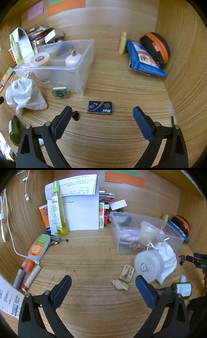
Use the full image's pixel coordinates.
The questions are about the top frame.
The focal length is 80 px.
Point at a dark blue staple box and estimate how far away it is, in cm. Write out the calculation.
Pixel: (99, 107)
Opposite edges: (87, 107), (112, 107)
Span in the image = 112 - 87 = 25 px
Real span ≈ 4.8 cm
Distance from the camera = focal length * real span / span in the image = 80 * 4.8 / 25 = 15.4 cm
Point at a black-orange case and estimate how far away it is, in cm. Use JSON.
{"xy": [156, 47], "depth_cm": 17.4}
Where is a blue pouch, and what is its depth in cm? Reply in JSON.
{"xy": [142, 59], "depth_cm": 19.3}
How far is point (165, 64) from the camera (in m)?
0.185
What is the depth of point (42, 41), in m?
0.250
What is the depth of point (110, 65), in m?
0.263
